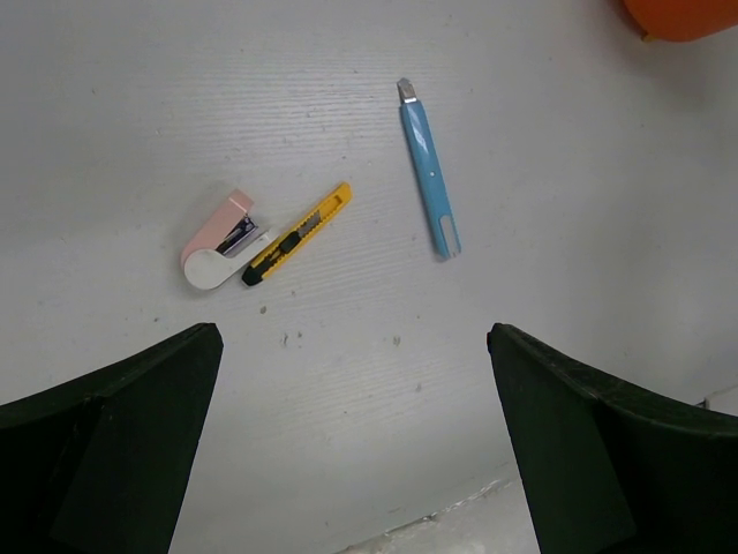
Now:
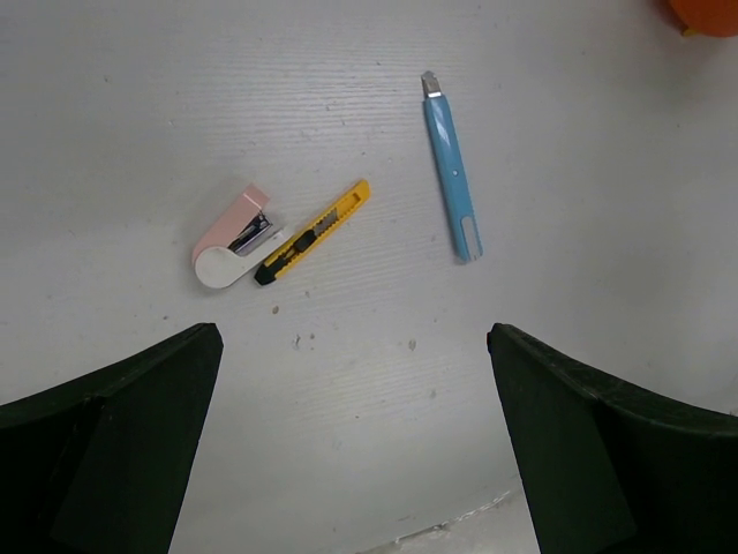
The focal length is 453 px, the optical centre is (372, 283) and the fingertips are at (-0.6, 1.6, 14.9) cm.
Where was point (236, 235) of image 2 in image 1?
[223, 238]
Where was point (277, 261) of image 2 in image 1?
[263, 262]
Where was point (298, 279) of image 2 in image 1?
[284, 280]
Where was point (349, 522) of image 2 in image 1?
[341, 516]
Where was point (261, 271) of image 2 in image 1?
[248, 272]
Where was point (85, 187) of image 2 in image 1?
[74, 195]
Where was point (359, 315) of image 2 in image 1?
[344, 313]
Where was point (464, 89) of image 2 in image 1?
[438, 94]
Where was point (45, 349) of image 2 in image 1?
[38, 353]
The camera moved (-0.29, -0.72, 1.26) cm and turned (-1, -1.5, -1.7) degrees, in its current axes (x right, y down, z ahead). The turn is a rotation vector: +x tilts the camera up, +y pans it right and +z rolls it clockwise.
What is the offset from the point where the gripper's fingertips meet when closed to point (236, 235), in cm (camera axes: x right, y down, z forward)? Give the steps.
Match in image 1: (223, 238)
Lens distortion: small
Corrected for the turn = (223, 238) rotated by (1, 1.5, 1.7) degrees = (237, 226)
Disparity in y = 226 - 235 = -9 px, too small to triangulate
Depth by eye ≈ 27.6 cm
Right of the camera = (x - centre x) · depth / focal length = (236 - 372) · 27.6 / 453 = -8.3 cm
Down from the camera = (y - centre y) · depth / focal length = (235 - 283) · 27.6 / 453 = -2.9 cm
From the fingertips = (right, down, depth) - fingertips = (-8.3, -2.9, 27.6) - (-0.6, 1.6, 14.9) = (-7.7, -4.5, 12.7) cm
Between the fingers? no
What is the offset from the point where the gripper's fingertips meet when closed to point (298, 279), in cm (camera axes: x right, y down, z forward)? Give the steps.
Match in image 1: (284, 280)
Lens distortion: small
Corrected for the turn = (284, 280) rotated by (1, 1.5, 1.7) degrees = (296, 270)
Disparity in y = 270 - 279 = -9 px, too small to triangulate
Depth by eye ≈ 31.5 cm
Right of the camera = (x - centre x) · depth / focal length = (298 - 372) · 31.5 / 453 = -5.1 cm
Down from the camera = (y - centre y) · depth / focal length = (279 - 283) · 31.5 / 453 = -0.3 cm
From the fingertips = (right, down, depth) - fingertips = (-5.1, -0.3, 31.5) - (-0.6, 1.6, 14.9) = (-4.5, -1.9, 16.6) cm
Between the fingers? no
